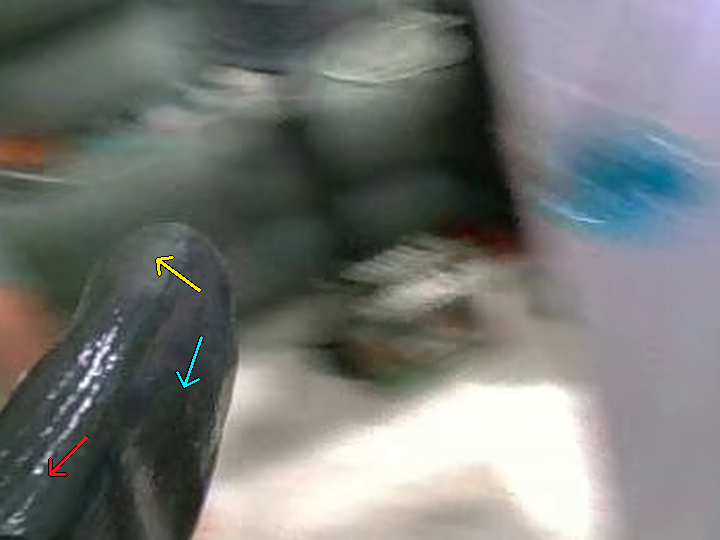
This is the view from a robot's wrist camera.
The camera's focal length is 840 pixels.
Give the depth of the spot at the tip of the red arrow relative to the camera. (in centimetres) 6.3 cm from the camera.
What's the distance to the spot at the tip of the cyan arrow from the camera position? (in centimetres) The spot at the tip of the cyan arrow sits about 8.1 cm away.
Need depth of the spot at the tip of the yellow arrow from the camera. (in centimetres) The camera is 9.0 cm from the spot at the tip of the yellow arrow.
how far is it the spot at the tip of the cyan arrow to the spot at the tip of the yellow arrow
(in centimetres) ~1.6 cm
